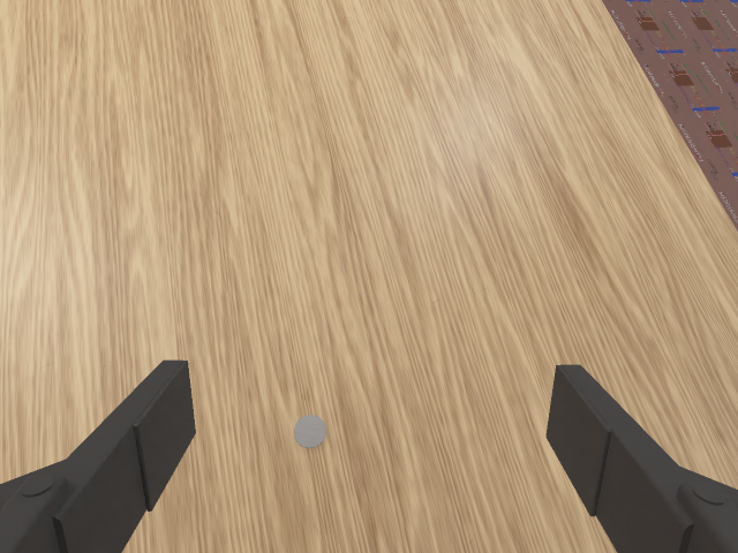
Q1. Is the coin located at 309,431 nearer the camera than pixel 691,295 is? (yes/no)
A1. yes

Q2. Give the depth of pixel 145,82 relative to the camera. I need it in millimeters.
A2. 418 millimeters

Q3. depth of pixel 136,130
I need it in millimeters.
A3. 397 millimeters

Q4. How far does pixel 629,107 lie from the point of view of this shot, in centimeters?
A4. 53.0 centimeters

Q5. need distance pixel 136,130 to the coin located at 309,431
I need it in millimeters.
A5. 280 millimeters

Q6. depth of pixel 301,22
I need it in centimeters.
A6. 48.5 centimeters

